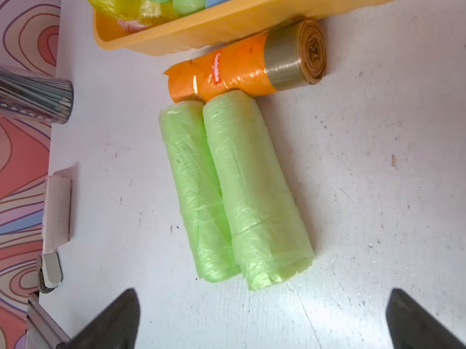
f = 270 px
fingers to the orange roll at (237,71) forward along the approach axis = 16 centimeters
gripper line to the orange roll at (237,71), vertical (wrist cam) = 4 centimeters up
